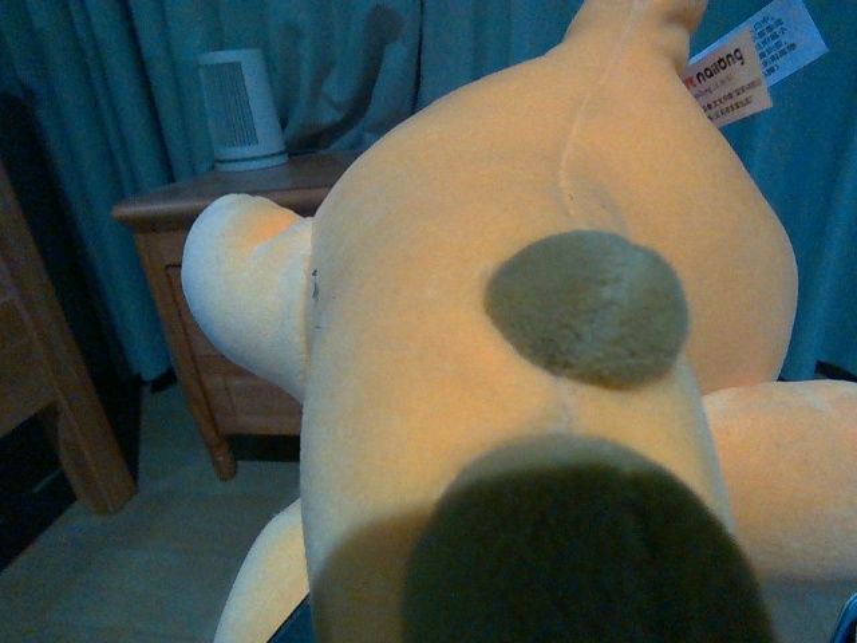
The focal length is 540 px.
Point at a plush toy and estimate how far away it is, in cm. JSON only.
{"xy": [525, 322], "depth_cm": 6.6}
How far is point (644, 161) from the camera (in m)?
0.108
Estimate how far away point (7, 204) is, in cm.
71.8
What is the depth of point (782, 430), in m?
0.097
